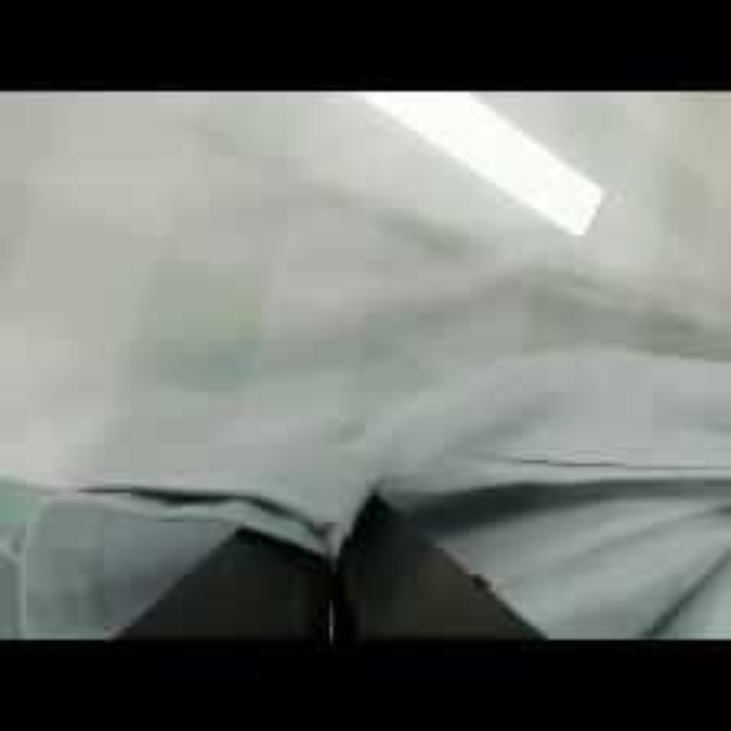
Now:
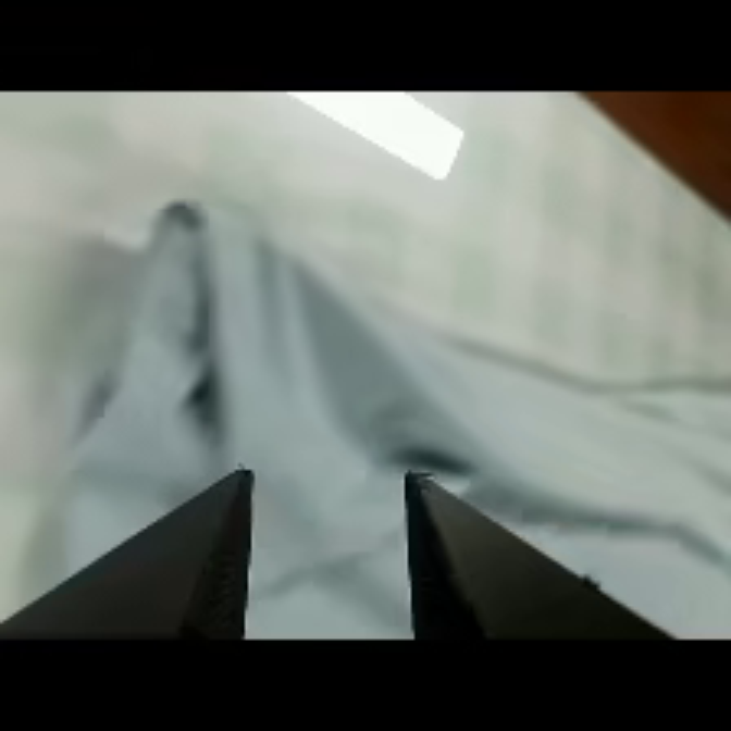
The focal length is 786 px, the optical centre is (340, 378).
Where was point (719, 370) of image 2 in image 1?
out of view
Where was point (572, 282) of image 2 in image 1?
[710, 175]
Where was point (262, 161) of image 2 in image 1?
out of view
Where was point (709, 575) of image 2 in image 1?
out of view
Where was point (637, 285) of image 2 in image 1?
out of view
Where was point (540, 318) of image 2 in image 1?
[667, 201]
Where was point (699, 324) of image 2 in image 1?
out of view
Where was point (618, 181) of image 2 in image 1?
out of view
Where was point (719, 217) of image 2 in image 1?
out of view
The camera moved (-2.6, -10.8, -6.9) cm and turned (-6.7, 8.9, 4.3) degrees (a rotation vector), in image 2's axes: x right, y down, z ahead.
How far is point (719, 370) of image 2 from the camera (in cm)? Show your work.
Match in image 1: out of view, so can't triangulate
Depth ≈ 64.7 cm
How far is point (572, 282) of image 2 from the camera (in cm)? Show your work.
Match in image 1: (710, 175)
Lens distortion: small
Corrected for the turn = (710, 175) rotated by (6.7, -8.9, -4.3) degrees = (562, 66)
Shift in y = 66 − 282 = -216 px
Pixels from centre = 66 − 378 = -312 px
Depth = (focal length × move down − pixels from centre × move ahead) / shift = (786 × (-10.8) − (-312) × (-6.9)) / (-216) = (-8488.8 − 2152.8) / (-216) = -10641.6 / (-216) = 49.3 cm
